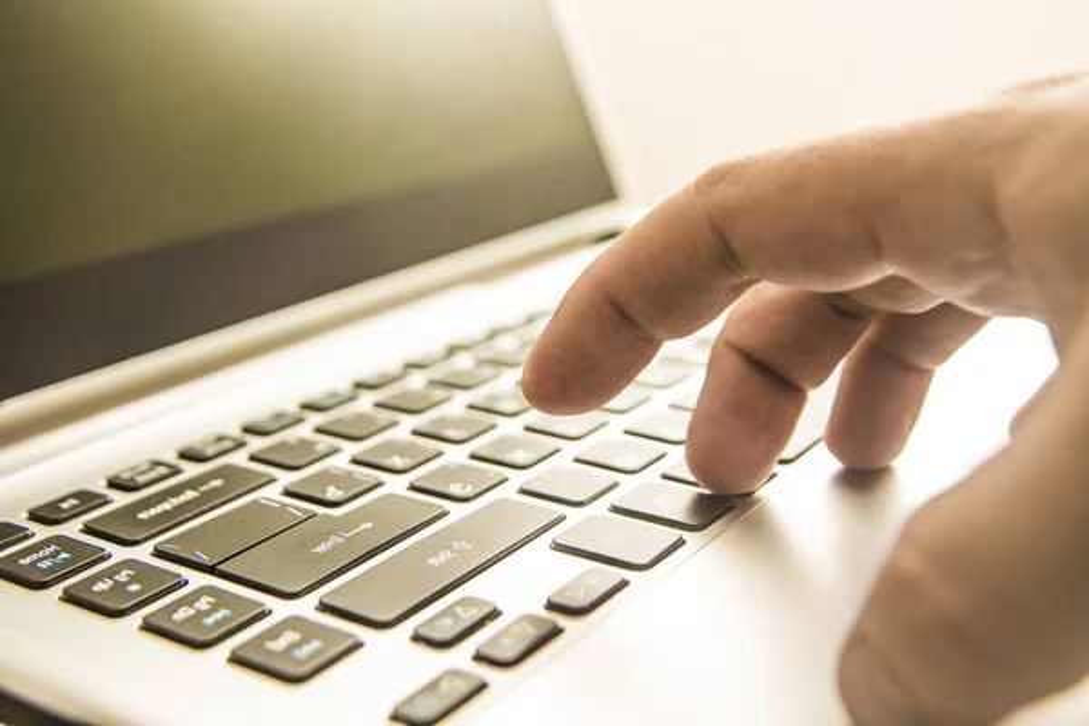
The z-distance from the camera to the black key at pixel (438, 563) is 9.8in.
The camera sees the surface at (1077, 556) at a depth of 7.2in.
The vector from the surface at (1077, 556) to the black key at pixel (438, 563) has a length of 4.0in.
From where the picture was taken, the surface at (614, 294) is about 10.0in away.
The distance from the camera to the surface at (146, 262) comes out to 13.0in.
